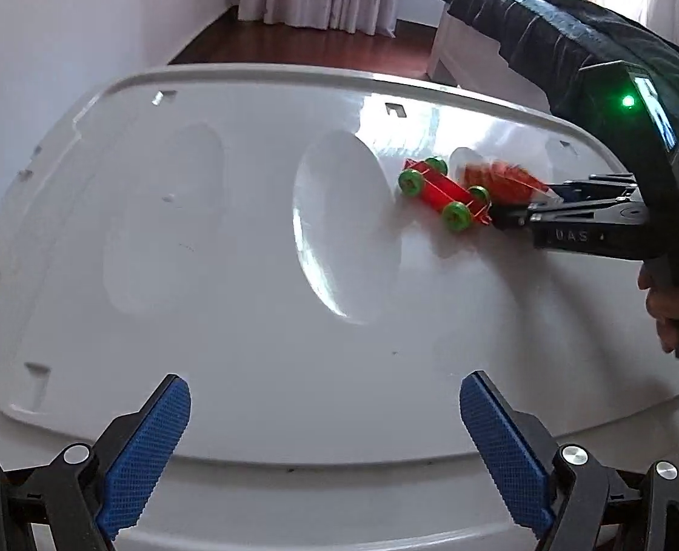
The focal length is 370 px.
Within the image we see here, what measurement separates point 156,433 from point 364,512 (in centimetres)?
9.2

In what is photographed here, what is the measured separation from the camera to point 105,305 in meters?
0.165

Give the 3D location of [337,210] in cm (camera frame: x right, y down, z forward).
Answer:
(-0.1, -4.1, 23.5)

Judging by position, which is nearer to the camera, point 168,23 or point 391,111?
point 391,111

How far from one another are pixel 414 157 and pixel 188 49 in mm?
1262

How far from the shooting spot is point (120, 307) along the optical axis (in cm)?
16.7

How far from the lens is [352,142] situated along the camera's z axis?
0.287 metres

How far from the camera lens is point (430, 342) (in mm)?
184

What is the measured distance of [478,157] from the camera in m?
0.308

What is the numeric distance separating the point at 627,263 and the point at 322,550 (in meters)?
0.323

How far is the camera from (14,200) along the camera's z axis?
192mm

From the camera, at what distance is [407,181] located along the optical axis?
248mm

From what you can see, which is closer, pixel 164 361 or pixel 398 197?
pixel 164 361

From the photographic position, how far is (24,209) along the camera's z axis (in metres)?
0.189

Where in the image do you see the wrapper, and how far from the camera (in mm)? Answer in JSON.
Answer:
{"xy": [504, 181], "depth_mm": 244}

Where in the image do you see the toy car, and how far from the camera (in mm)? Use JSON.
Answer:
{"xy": [446, 194], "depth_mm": 246}

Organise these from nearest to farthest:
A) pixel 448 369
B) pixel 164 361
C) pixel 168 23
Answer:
pixel 164 361 < pixel 448 369 < pixel 168 23

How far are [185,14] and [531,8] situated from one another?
3.623 feet

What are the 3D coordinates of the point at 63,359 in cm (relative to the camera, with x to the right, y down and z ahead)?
(-13.4, 4.1, 14.2)
